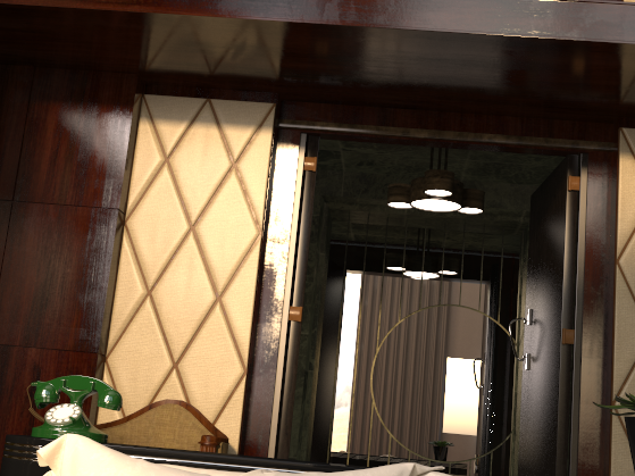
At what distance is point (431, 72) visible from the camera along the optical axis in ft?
13.3

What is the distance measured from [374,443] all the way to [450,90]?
254cm

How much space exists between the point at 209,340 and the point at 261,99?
1.09 m

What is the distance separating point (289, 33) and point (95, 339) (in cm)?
148

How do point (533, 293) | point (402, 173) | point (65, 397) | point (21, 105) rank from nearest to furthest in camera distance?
point (65, 397), point (21, 105), point (533, 293), point (402, 173)

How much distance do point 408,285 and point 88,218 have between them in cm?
245

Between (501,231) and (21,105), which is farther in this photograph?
(501,231)

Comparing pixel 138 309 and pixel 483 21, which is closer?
pixel 483 21

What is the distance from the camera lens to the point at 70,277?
422 cm

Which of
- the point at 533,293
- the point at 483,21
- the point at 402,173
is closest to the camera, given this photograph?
the point at 483,21

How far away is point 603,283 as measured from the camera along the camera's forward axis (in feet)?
14.1

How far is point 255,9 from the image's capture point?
372 centimetres

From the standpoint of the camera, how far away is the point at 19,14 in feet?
12.7

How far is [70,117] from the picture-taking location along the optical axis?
172 inches

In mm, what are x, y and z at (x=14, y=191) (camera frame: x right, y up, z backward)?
(-1294, 199, -4322)

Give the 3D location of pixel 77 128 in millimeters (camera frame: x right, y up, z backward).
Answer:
(-1034, 471, -4358)

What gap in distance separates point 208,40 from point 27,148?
994 mm

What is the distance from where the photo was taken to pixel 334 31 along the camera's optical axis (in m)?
3.74

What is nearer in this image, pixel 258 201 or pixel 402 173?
pixel 258 201

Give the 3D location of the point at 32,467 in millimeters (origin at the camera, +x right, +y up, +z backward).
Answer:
(-544, -438, -1946)

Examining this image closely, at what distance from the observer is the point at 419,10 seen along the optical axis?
12.1 feet

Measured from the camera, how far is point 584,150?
4.43 m

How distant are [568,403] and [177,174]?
6.35 feet
